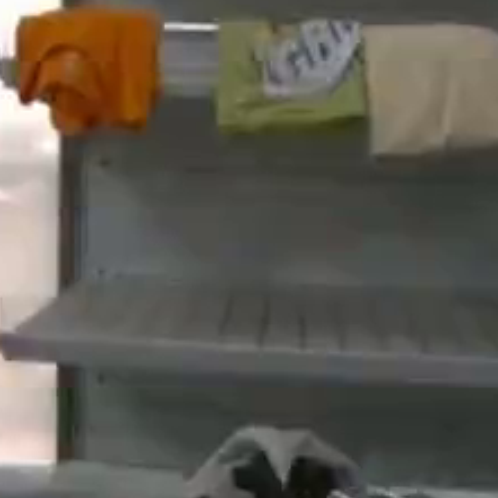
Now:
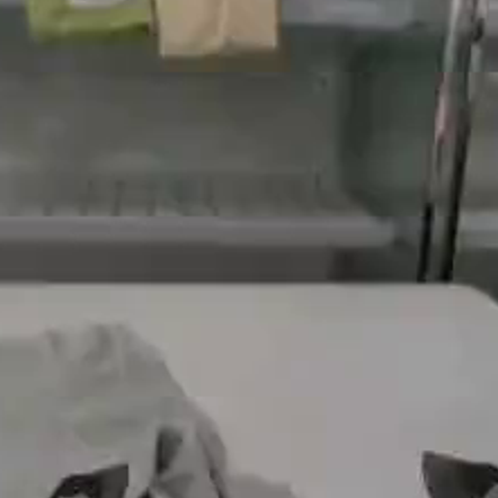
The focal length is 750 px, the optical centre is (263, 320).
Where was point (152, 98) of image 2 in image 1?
[344, 203]
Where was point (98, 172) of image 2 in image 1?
[277, 286]
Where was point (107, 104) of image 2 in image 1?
[292, 210]
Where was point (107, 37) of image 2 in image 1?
[306, 132]
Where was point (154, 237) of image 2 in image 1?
[349, 373]
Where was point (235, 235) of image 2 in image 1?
[451, 375]
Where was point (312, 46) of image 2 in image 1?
out of view
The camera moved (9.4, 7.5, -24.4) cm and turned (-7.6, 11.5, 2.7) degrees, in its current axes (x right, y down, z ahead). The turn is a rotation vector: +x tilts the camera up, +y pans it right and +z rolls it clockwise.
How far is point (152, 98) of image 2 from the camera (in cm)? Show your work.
Match in image 1: (344, 203)
Lens distortion: small
With the camera's turn undone = (344, 203) rotated by (7.6, -11.5, -2.7) degrees = (185, 98)
Shift in x = 185 − 152 = 33 px
Pixels from centre = 185 − 263 = -78 px
Depth = (focal length × move right − pixels from centre × move ahead) ÷ shift = (750 × 9.4 − (-78) × (-24.4)) ÷ 33 = (7050 − 1903.2) ÷ 33 = 5146.8 ÷ 33 = 156.0 cm
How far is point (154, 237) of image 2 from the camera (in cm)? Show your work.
Match in image 1: (349, 373)
Lens distortion: small
With the camera's turn undone = (349, 373) rotated by (7.6, -11.5, -2.7) degrees = (198, 273)
Shift in x = 198 − 154 = 44 px
Pixels from centre = 198 − 263 = -65 px
Depth = (focal length × move right − pixels from centre × move ahead) ÷ shift = (750 × 9.4 − (-65) × (-24.4)) ÷ 44 = (7050 − 1586) ÷ 44 = 5464 ÷ 44 = 124.2 cm
